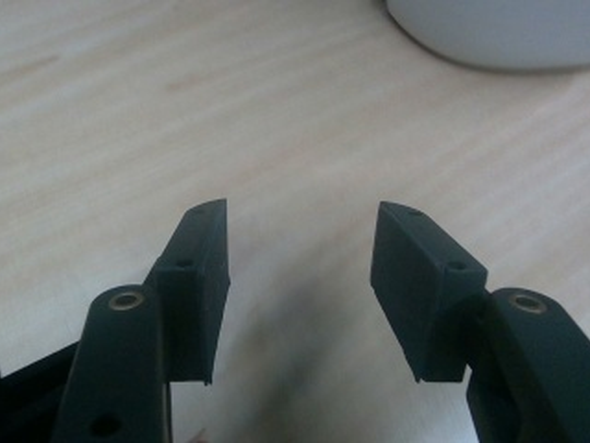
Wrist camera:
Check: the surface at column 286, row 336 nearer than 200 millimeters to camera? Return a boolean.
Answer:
True
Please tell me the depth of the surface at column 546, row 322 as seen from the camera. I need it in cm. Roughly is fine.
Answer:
7 centimeters
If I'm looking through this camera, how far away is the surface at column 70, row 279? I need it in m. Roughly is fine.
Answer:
0.13 meters
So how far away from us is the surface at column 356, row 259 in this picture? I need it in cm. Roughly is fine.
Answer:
14 centimeters
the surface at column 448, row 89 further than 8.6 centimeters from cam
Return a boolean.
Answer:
True
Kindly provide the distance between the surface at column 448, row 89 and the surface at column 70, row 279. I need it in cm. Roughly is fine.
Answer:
17 centimeters
